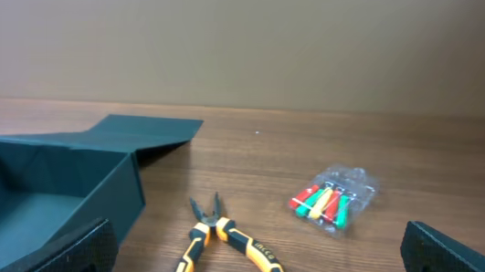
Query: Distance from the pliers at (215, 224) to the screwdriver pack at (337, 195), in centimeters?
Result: approx. 15.2 centimeters
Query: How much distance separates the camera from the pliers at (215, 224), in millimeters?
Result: approx. 324 millimeters
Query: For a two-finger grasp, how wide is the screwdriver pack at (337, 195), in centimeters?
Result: approx. 7.0 centimeters
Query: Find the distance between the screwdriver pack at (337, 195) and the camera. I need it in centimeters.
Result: approx. 36.5 centimeters
